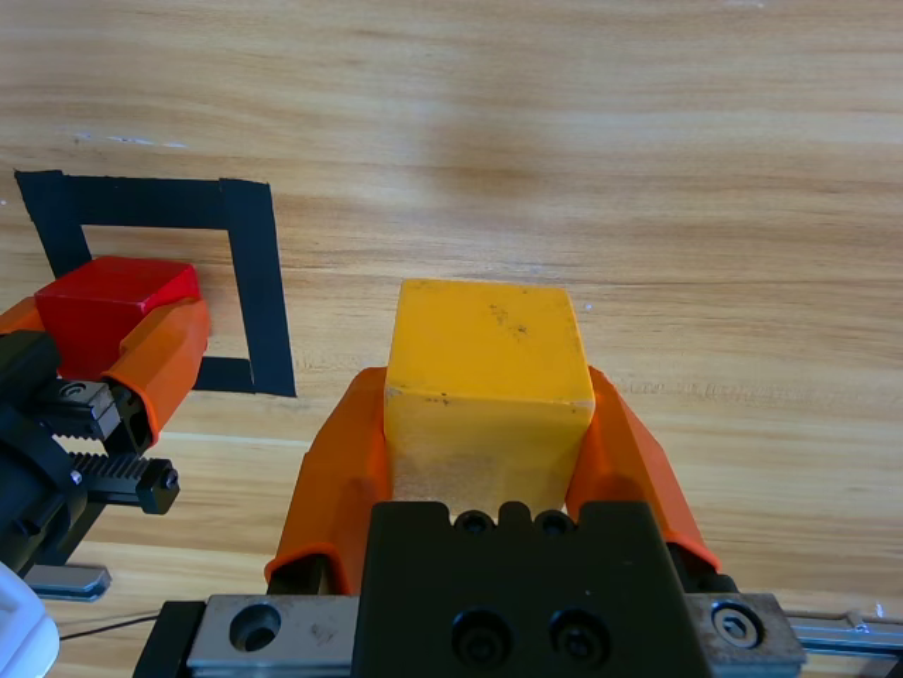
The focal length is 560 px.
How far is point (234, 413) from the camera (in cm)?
27.4
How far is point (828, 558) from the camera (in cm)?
30.6
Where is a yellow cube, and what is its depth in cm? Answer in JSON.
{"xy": [490, 403], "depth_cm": 11.0}
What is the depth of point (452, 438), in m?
0.116
